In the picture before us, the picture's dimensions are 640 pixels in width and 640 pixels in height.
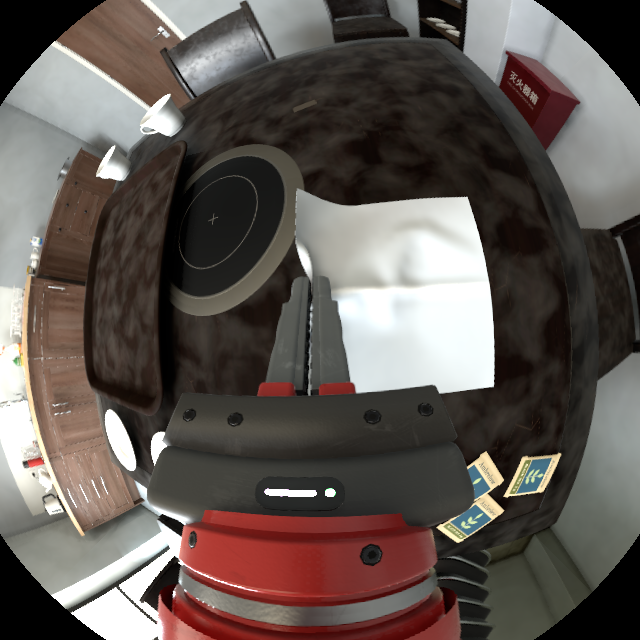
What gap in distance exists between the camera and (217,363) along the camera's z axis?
0.764ft

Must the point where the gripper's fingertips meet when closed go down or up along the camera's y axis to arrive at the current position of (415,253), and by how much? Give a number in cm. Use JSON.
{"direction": "up", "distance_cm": 3.3}

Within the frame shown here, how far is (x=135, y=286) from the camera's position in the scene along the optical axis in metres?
0.29

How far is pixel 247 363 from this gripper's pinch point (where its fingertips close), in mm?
110

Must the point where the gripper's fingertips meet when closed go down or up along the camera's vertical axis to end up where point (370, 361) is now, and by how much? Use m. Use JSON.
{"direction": "down", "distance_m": 0.057}

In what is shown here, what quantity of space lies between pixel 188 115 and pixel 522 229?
62.8 centimetres

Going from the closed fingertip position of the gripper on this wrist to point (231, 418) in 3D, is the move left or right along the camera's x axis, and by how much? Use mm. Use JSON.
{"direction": "left", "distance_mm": 18}

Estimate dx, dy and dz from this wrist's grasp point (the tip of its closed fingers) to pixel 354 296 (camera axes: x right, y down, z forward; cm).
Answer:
(3.2, 0.6, 0.6)

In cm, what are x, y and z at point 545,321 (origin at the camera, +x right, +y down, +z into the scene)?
(21.3, 0.1, 14.5)

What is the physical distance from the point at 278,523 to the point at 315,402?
36 millimetres

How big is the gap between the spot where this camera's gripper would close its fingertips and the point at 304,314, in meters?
0.05

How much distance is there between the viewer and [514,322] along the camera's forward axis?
156 millimetres

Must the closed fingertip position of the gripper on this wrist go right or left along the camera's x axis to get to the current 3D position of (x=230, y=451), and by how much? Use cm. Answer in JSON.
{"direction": "left", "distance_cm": 1.6}

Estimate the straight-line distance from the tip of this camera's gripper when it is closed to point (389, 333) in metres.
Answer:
0.07

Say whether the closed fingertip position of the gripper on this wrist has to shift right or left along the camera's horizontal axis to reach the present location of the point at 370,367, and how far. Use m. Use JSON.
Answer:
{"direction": "right", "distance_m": 0.047}

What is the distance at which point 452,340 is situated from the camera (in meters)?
0.17

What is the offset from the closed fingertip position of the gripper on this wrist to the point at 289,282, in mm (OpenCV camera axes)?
(-23, -11, 48)

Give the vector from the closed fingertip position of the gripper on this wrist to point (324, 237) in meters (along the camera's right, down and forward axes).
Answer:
(0.010, -0.046, 0.021)

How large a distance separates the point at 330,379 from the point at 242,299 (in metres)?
0.17

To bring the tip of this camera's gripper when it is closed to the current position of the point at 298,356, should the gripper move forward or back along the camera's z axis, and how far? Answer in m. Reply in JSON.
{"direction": "back", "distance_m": 0.073}
